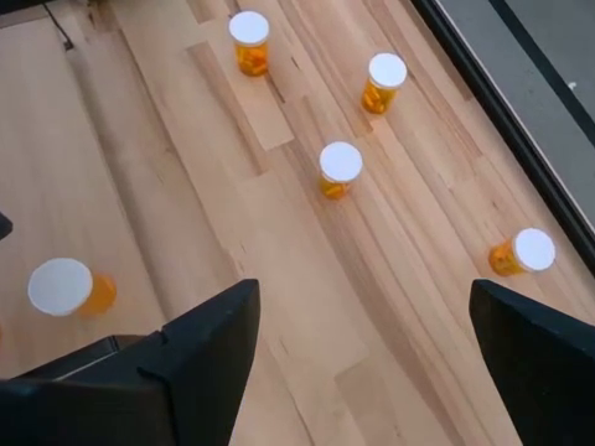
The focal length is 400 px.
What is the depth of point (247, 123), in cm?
50.0
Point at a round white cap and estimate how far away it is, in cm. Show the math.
Location: (60, 280)
Edge pixels: (40, 266), (80, 306)
Span in the image = sqrt((80 - 40)^2 + (306 - 266)^2) = 57 px
True span: about 4.6 cm
Distance from the camera = focal length * true span / span in the image = 400 * 4.6 / 57 = 32.3 cm
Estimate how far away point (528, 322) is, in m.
0.080
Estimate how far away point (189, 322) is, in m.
0.077
